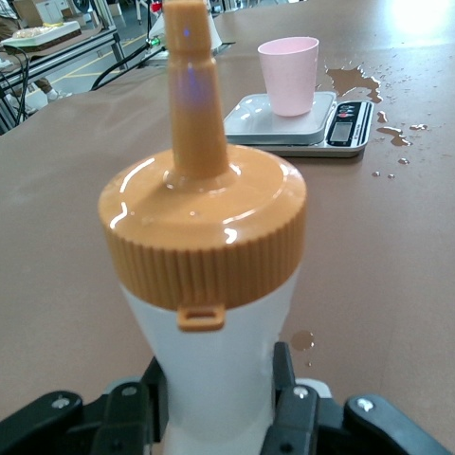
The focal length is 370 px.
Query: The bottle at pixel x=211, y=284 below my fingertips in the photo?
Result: No
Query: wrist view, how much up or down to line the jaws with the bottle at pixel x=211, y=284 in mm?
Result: Up 58 mm
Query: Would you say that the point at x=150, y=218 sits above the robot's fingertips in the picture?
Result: Yes
